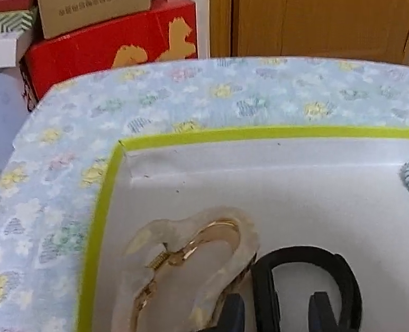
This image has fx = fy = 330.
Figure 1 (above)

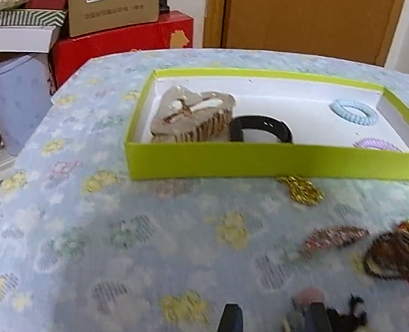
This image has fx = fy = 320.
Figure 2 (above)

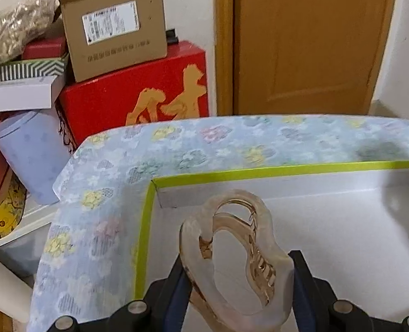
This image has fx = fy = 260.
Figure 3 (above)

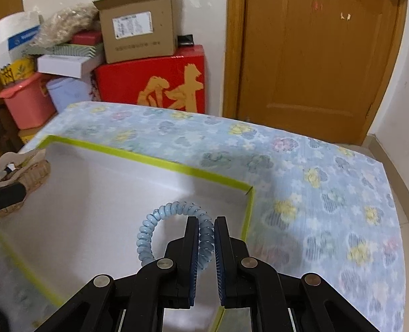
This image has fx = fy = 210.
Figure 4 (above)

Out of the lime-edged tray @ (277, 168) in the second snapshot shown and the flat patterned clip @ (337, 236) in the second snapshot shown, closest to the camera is the flat patterned clip.
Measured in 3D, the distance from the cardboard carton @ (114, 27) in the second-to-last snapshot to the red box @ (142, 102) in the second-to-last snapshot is 0.219 m.
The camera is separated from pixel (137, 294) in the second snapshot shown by 0.164 m.
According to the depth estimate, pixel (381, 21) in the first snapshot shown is 1.017 m from the camera.
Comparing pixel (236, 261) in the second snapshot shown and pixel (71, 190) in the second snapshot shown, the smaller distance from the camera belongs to pixel (236, 261) in the second snapshot shown.
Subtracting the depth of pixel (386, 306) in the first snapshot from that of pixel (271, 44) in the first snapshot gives 0.821 m.
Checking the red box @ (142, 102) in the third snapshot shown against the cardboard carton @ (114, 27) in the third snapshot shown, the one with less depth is the cardboard carton.
